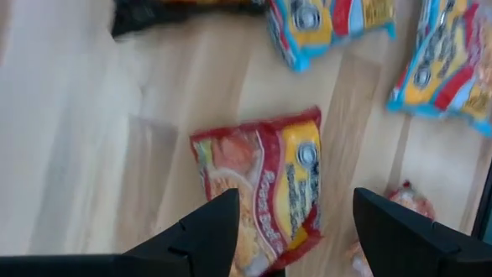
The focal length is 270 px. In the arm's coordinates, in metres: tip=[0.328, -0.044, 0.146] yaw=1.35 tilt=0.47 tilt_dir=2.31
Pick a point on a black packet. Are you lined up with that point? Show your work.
Black packet: at (140, 13)
Where the gripper would land: (244, 181)
Error right in the picture ≈ -0.076 m
Error up in the picture ≈ 0.120 m
Picture right, in the arm's axes = (cos(yaw), sin(yaw)) = (cos(1.35), sin(1.35)) = (0.219, 0.976)
Picture up, in the arm's axes = (-sin(yaw), cos(yaw)) = (-0.976, 0.219)
Move = error right × picture right + error up × picture up = -0.076 × (0.219, 0.976) + 0.120 × (-0.976, 0.219) = (-0.134, -0.048) m
Goal = tip + move = (0.328, -0.044) + (-0.134, -0.048) = (0.194, -0.092) m
Distance to move = √((-0.134)² + (-0.048)²) = 0.142 m
Lined up (within 0.02 m)? 0.142 ≥ 0.02, so no
